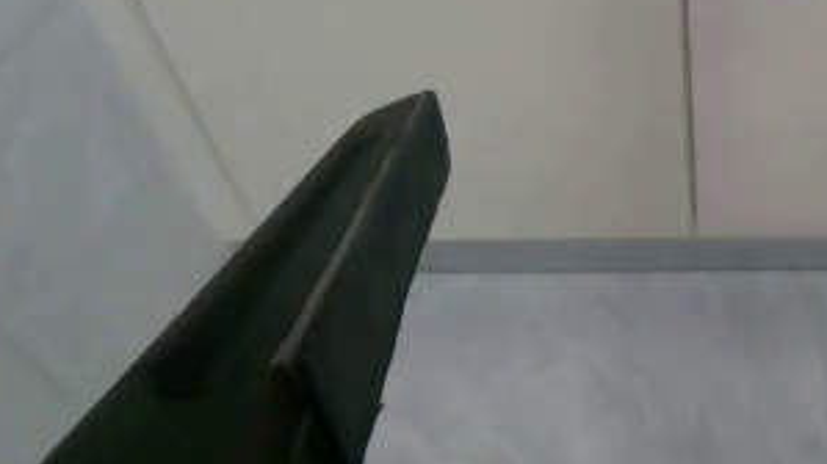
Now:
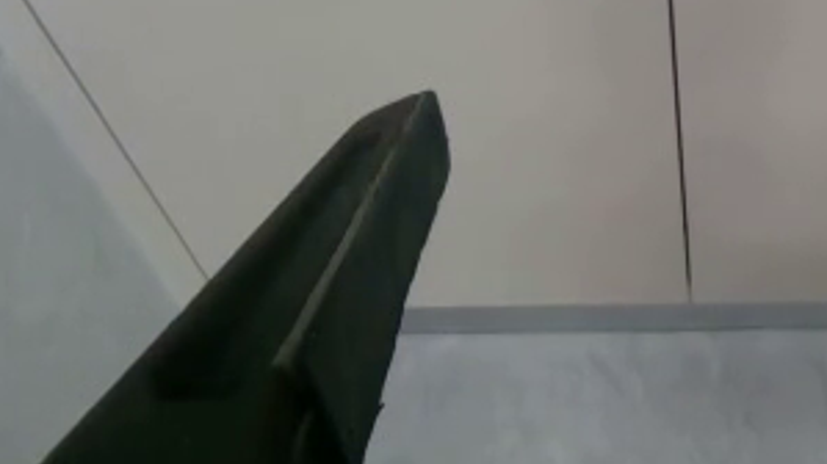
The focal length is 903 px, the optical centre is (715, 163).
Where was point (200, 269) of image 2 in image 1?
[240, 201]
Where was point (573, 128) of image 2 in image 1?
[592, 61]
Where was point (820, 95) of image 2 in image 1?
[816, 31]
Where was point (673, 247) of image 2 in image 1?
[680, 180]
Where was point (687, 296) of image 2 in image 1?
[691, 230]
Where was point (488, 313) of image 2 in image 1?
[504, 253]
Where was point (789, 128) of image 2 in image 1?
[788, 63]
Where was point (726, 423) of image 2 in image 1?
[727, 353]
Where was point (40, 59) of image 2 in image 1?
out of view
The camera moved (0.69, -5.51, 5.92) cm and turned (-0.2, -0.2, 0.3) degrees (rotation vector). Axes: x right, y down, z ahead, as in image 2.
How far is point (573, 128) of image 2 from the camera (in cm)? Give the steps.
Same point in image 1: (592, 61)
Lens distortion: small
Without the rotation = (592, 61) rotated by (0.2, 0.2, -0.3) degrees = (595, 58)
Shift in y = 58 - 128 = -70 px
Pixels from centre = 58 - 163 = -105 px
Depth = (focal length × move down - pixels from centre × move ahead) / shift = (903 × (-5.51) - (-105) × 5.92) / (-70) = (-4975.53 - (-621.6)) / (-70) = -4353.93 / (-70) = 62.2 cm
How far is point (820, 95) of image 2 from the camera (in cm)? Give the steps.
Same point in image 1: (816, 31)
Lens distortion: small
Without the rotation = (816, 31) rotated by (0.2, 0.2, -0.3) degrees = (819, 27)
Shift in y = 27 - 95 = -68 px
Pixels from centre = 27 - 163 = -136 px
Depth = (focal length × move down - pixels from centre × move ahead) / shift = (903 × (-5.51) - (-136) × 5.92) / (-68) = (-4975.53 - (-805.12)) / (-68) = -4170.41 / (-68) = 61.3 cm
